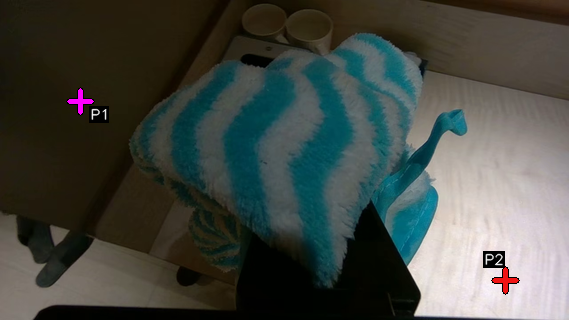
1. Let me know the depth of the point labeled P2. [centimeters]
approximately 45.0 cm
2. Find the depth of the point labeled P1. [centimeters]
approximately 30.0 cm
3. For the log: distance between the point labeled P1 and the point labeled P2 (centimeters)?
approximately 62.9 cm
